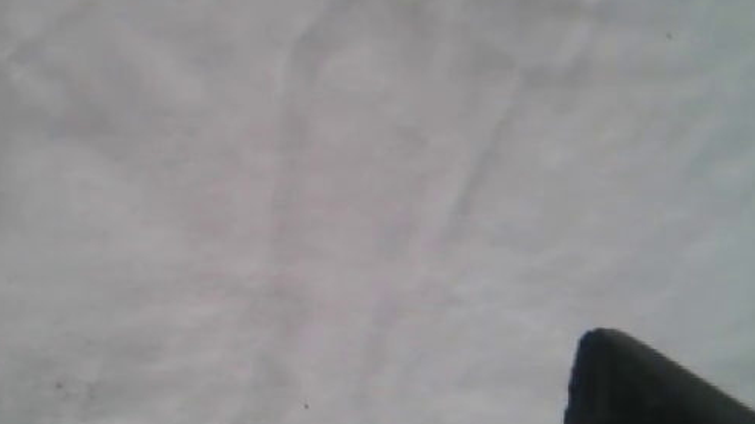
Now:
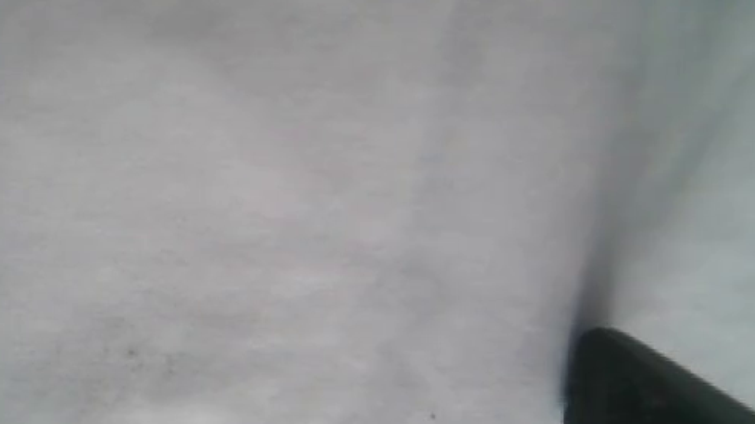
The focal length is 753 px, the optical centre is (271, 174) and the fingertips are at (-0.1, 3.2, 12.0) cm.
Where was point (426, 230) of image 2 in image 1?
[284, 261]
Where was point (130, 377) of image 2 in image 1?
[60, 405]
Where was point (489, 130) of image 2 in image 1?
[321, 180]
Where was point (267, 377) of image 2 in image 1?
[171, 392]
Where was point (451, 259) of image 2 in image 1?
[305, 281]
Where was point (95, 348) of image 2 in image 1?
[30, 385]
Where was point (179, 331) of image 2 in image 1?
[97, 363]
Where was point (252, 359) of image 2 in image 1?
[158, 378]
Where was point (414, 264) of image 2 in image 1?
[277, 288]
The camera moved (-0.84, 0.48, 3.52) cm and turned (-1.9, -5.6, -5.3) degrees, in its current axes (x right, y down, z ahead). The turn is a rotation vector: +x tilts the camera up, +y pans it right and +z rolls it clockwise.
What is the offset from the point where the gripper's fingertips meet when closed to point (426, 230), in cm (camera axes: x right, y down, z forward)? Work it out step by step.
Same point in image 1: (284, 261)
Lens distortion: small
With the camera's turn undone = (284, 261) rotated by (1.9, 5.6, 5.3) degrees = (351, 240)
Disparity in x = 351 - 426 = -75 px
Pixels from centre = 351 - 271 = 80 px
Depth = (focal length * move right - pixels from centre * move ahead) / disparity = (753 * (-0.84) - 80 * 3.52) / (-75) = (-632.52 - 281.6) / (-75) = -914.12 / (-75) = 12.2 cm
Right of the camera = (x - centre x) * depth / focal length = (426 - 271) * 12.2 / 753 = 2.5 cm
Down from the camera = (y - centre y) * depth / focal length = (230 - 174) * 12.2 / 753 = 0.9 cm
From the fingertips = (right, down, depth) - fingertips = (2.5, 0.9, 12.2) - (-0.1, 3.2, 12.0) = (2.6, -2.3, 0.2) cm
Is that point where the fingertips would close? no
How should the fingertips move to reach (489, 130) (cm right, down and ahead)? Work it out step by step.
Same point in image 1: (321, 180)
Lens distortion: small
With the camera's turn undone = (321, 180) rotated by (1.9, 5.6, 5.3) degrees = (396, 163)
Disparity in x = 396 - 489 = -93 px
Pixels from centre = 396 - 271 = 125 px
Depth = (focal length * move right - pixels from centre * move ahead) / disparity = (753 * (-0.84) - 125 * 3.52) / (-93) = (-632.52 - 440) / (-93) = -1072.52 / (-93) = 11.5 cm
Right of the camera = (x - centre x) * depth / focal length = (489 - 271) * 11.5 / 753 = 3.3 cm
Down from the camera = (y - centre y) * depth / focal length = (130 - 174) * 11.5 / 753 = -0.7 cm
From the fingertips = (right, down, depth) - fingertips = (3.3, -0.7, 11.5) - (-0.1, 3.2, 12.0) = (3.4, -3.9, -0.5) cm
Is that point where the fingertips would close? no
